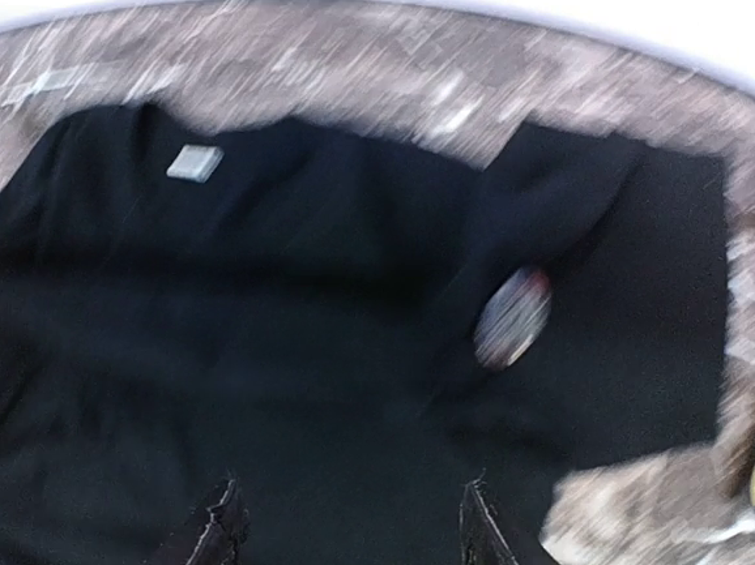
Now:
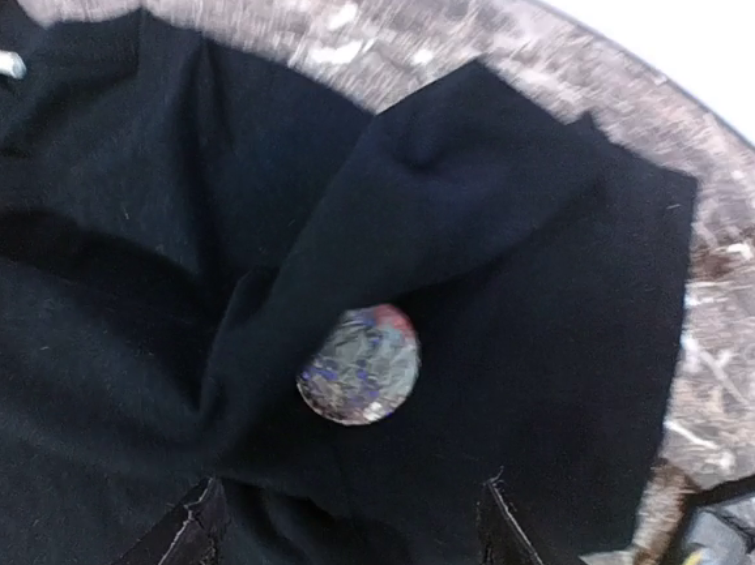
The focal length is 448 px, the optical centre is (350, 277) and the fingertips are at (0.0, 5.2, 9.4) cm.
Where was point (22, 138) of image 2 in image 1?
[239, 218]
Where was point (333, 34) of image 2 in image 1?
[439, 109]
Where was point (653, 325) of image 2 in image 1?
[704, 280]
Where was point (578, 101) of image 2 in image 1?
[622, 118]
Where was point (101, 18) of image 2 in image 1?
[256, 125]
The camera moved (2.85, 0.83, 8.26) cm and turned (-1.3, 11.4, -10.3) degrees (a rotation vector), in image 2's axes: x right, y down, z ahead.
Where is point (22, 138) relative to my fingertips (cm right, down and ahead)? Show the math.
In image 1: (239, 218)
Lens distortion: too large to triangulate
Depth ~ 14.5 cm
Right of the camera ~ -13.6 cm
Down from the camera ~ -5.8 cm
Offset = (right, down, depth) - fingertips = (-13.6, -5.8, 14.5) - (0.0, 5.2, 9.4) = (-13.6, -11.0, 5.1) cm
Between the fingers? no
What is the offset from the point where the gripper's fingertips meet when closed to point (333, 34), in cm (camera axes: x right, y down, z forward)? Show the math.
In image 1: (439, 109)
Lens distortion: too large to triangulate
Depth ~ 18.7 cm
Right of the camera ~ -0.8 cm
Down from the camera ~ -11.3 cm
Offset = (right, down, depth) - fingertips = (-0.8, -11.3, 18.7) - (0.0, 5.2, 9.4) = (-0.8, -16.5, 9.3) cm
Between the fingers? no
